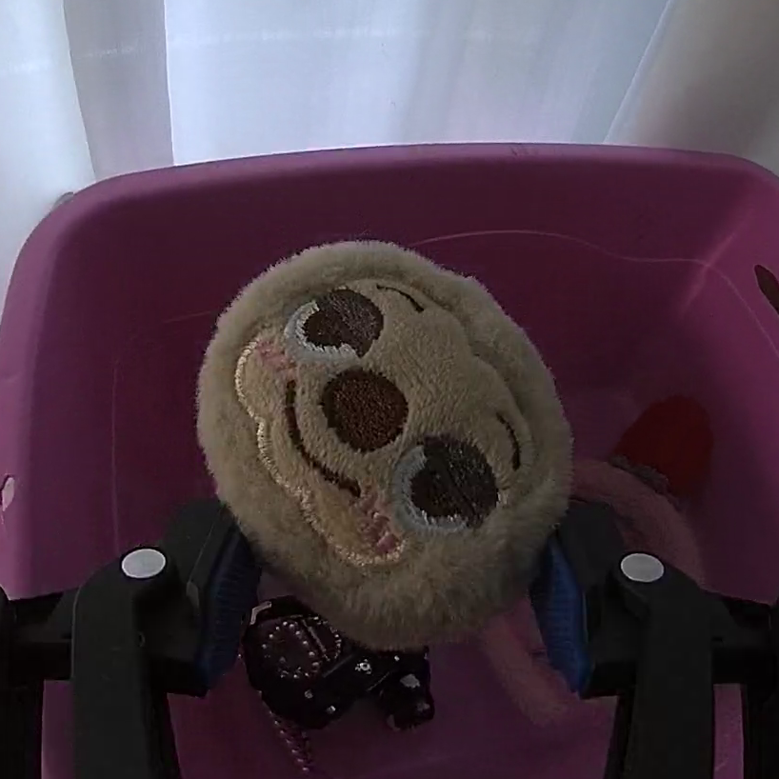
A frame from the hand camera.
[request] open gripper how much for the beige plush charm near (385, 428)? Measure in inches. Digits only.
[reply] 2.3
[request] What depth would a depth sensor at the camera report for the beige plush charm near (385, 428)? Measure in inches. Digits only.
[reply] 3.5
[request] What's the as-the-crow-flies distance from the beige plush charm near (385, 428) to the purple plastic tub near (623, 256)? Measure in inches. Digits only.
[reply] 9.4
